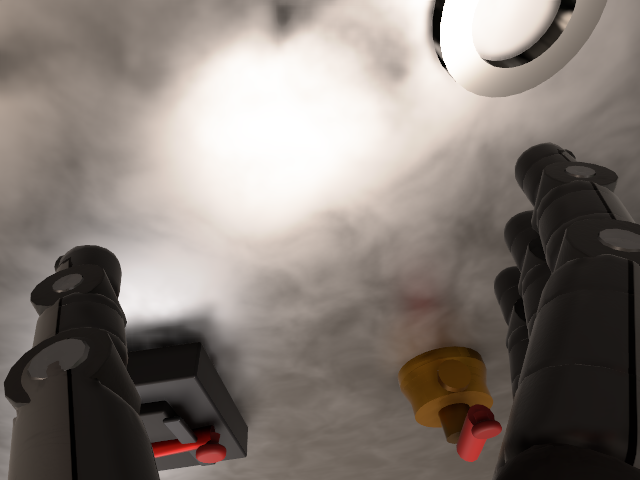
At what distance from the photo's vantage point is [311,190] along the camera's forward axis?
21.6cm

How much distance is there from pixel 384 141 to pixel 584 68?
99 millimetres

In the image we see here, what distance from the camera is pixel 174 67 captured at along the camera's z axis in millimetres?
167

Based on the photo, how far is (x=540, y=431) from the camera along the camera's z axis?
44mm

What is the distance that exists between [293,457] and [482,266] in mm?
349

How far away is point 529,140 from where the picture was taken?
0.208m

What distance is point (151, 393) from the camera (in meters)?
0.285

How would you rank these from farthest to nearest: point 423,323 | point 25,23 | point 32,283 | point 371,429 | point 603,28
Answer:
point 371,429
point 423,323
point 32,283
point 603,28
point 25,23

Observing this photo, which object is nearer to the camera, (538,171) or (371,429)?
(538,171)

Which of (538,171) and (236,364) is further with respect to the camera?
(236,364)

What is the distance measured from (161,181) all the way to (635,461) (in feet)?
0.678

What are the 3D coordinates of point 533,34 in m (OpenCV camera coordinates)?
(0.095, -0.091, 0.172)

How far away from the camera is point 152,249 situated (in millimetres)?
233

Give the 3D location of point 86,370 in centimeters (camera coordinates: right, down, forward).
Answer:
(-4.9, 2.8, 8.2)

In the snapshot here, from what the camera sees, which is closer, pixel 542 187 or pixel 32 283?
pixel 542 187

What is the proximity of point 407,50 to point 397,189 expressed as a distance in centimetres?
7.4

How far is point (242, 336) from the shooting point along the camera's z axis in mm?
300

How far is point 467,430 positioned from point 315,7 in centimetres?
28.3

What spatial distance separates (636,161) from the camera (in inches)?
8.84

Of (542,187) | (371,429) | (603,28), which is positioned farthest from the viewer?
(371,429)

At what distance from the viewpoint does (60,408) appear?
0.240 feet

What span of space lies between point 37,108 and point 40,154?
0.024 meters

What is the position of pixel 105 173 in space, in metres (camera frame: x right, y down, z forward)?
(-0.108, -0.034, 0.197)
